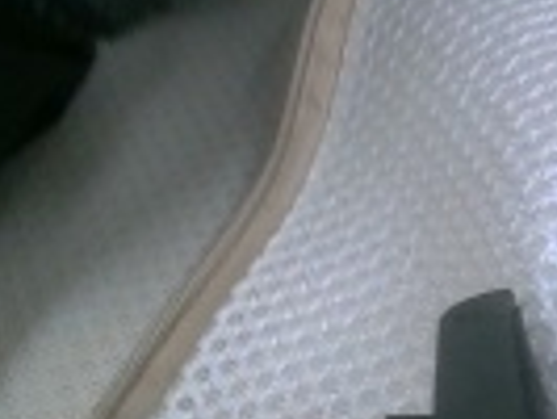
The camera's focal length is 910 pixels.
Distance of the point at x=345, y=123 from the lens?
About 16 cm.
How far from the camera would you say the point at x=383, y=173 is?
About 15 cm.
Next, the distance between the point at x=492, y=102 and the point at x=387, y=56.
About 3 cm.
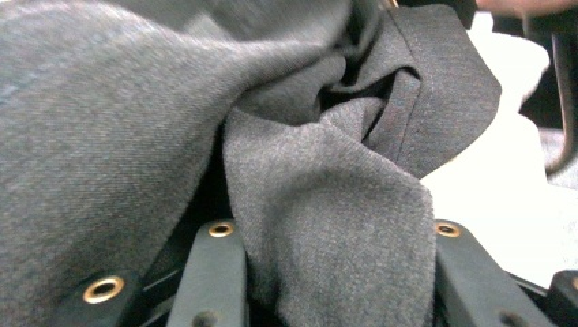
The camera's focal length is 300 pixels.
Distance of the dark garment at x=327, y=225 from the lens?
About 7 cm.
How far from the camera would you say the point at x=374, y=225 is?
About 6 cm.
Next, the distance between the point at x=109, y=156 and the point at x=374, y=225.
About 6 cm.
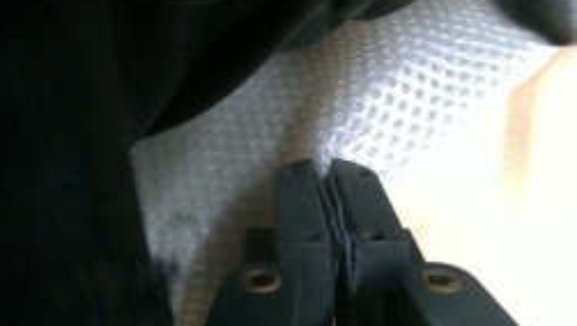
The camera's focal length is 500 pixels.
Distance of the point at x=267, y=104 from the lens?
About 12 cm.
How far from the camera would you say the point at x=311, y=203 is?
About 9 cm.
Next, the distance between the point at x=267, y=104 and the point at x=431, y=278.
About 6 cm.
